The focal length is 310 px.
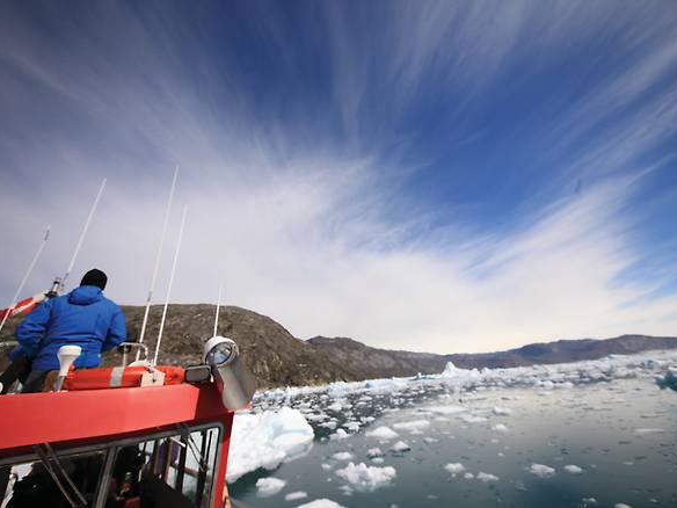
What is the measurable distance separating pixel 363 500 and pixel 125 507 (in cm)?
642

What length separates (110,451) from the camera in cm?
247

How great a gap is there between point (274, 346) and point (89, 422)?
61009mm

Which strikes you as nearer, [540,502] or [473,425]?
[540,502]

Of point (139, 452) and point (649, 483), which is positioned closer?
point (139, 452)

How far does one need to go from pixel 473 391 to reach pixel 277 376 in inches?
1256

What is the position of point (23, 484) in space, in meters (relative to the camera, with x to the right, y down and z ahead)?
(-2.72, 2.00, 2.64)

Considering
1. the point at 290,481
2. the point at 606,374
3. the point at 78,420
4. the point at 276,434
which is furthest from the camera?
the point at 606,374

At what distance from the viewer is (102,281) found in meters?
3.46

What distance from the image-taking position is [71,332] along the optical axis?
3.01 meters

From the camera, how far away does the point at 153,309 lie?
64121 millimetres

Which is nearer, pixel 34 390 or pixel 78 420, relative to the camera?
pixel 78 420

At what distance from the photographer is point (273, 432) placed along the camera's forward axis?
13.6 m

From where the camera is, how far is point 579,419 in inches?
586

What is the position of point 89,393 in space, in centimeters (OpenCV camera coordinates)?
(-184, 104, 227)

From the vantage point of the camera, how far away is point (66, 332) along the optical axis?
2.99 meters

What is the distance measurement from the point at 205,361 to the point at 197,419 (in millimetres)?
737

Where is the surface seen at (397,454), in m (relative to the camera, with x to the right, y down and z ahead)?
(2.21, 7.56, 11.43)

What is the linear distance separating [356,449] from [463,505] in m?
6.23

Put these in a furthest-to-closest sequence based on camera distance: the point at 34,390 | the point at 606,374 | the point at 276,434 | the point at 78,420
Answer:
the point at 606,374
the point at 276,434
the point at 34,390
the point at 78,420

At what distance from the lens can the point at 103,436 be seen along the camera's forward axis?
2.44 meters

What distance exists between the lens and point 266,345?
58.0 metres

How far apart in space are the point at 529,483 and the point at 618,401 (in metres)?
17.4
